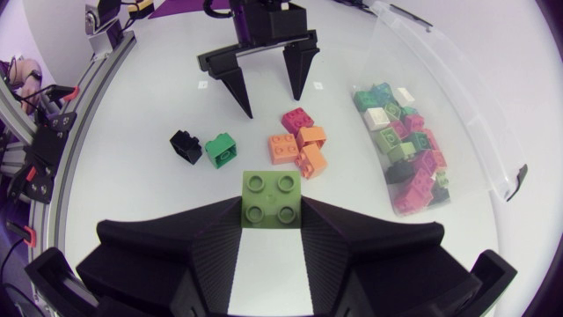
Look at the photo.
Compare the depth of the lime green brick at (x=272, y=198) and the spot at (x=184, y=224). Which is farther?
The lime green brick at (x=272, y=198).
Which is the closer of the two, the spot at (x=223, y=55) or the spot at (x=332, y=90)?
The spot at (x=223, y=55).
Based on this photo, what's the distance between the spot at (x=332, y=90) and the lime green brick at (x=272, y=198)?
29.2 centimeters.
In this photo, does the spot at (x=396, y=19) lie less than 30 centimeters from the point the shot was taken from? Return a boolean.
True
